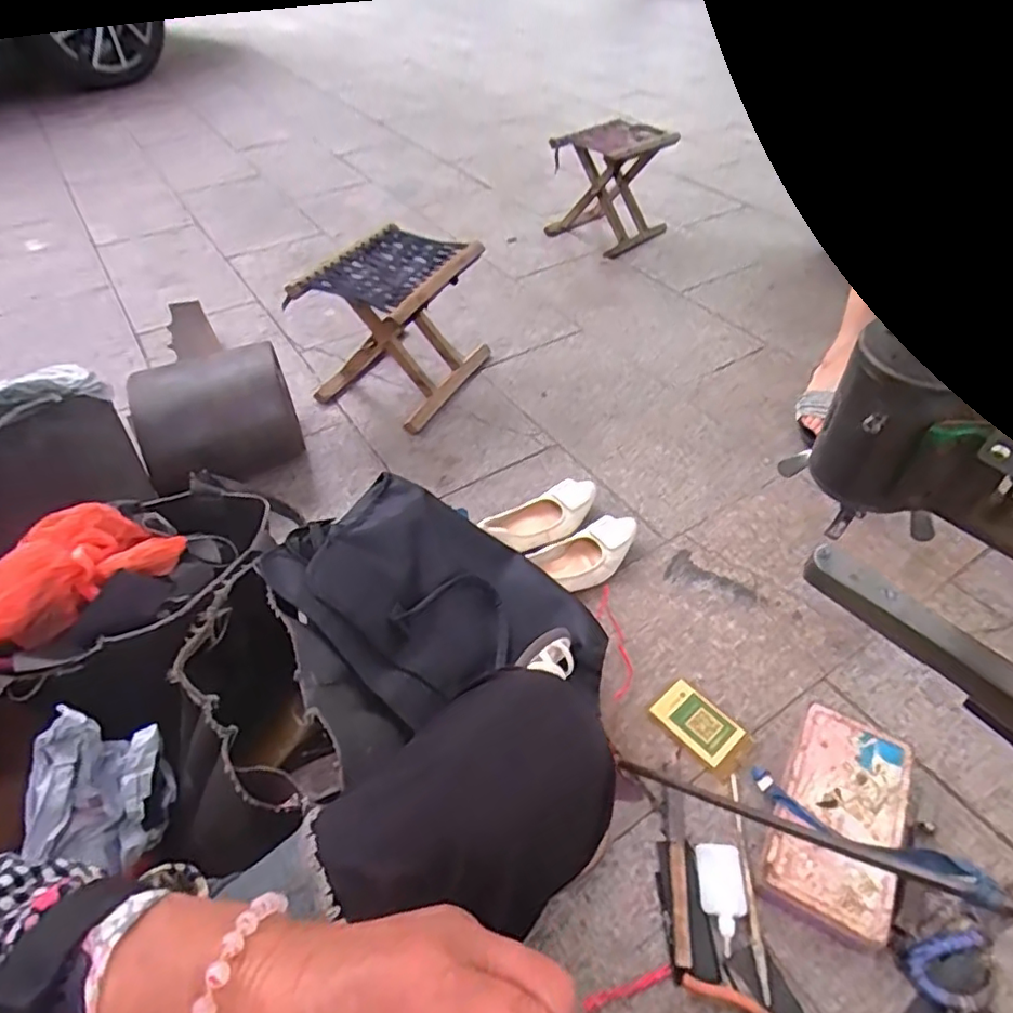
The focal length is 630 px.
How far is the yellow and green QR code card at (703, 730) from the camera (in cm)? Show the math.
Opposite edges: (664, 692), (731, 755)
Real size ~ 11.6 cm
Apparent size = sqrt((731 - 664)**2 + (755 - 692)**2) = 92 px
Depth = focal length * real size / apparent size = 630 * 11.6 / 92 = 79.4 cm
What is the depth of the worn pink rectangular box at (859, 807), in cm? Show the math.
Opposite edges: (871, 727), (817, 923)
Real size ~ 22.4 cm
Apparent size = sqrt((871 - 817)**2 + (923 - 727)**2) = 203 px
Depth = focal length * real size / apparent size = 630 * 22.4 / 203 = 69.5 cm
